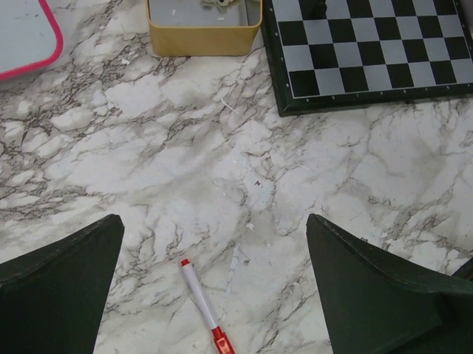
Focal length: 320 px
Measured at the fingertips, my distance to the board at (388, 51) is 36 cm.
From the fingertips, the distance to the marker comes to 20 cm.
